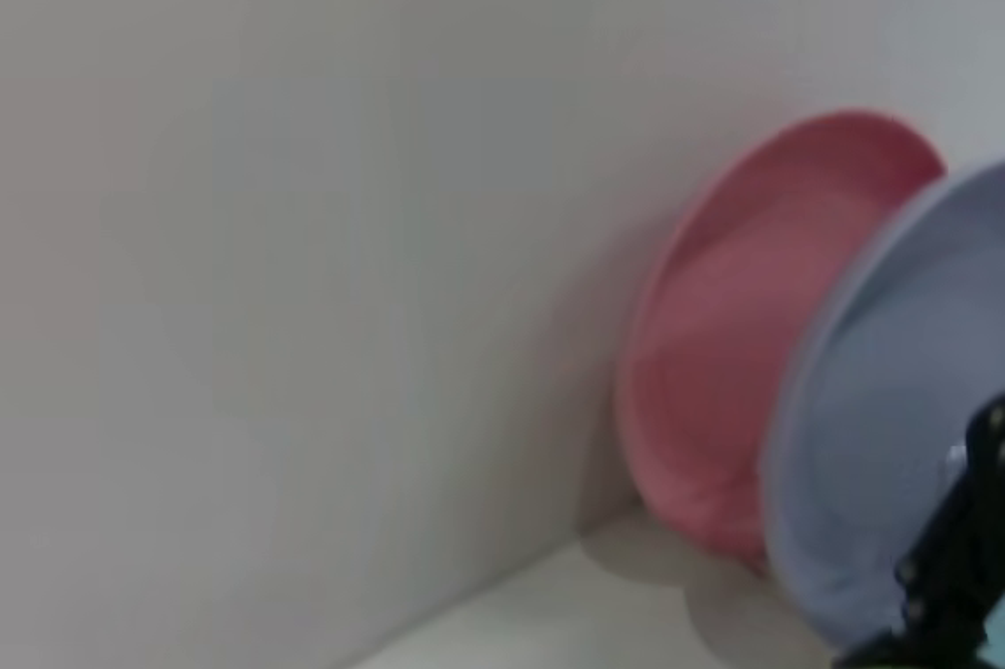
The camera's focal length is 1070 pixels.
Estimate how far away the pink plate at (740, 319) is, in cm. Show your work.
Actual span ~ 17.3 cm
Opposite edges: (660, 515), (849, 111)
Span in pixels = sqrt((849 - 660)**2 + (515 - 111)**2) = 446 px
Distance = focal length * actual span / span in pixels = 1070 * 17.3 / 446 = 41.5 cm
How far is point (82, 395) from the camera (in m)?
0.353
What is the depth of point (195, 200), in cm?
34.3
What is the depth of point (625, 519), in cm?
52.4
